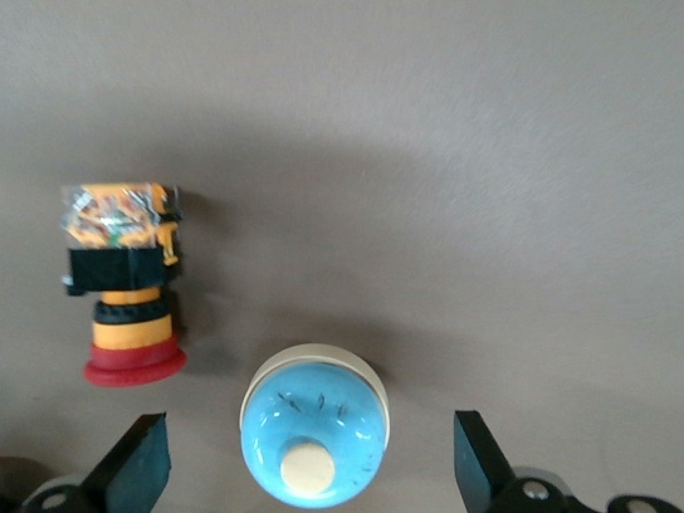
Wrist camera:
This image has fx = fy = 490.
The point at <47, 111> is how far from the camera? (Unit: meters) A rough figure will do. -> Around 0.20 m
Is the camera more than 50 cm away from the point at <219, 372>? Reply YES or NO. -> NO
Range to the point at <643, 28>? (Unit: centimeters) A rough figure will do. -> Around 18 cm
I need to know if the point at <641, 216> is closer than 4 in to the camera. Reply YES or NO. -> NO
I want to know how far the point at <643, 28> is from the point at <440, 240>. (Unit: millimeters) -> Around 112 mm
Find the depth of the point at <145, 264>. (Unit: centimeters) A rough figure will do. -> Around 18 cm
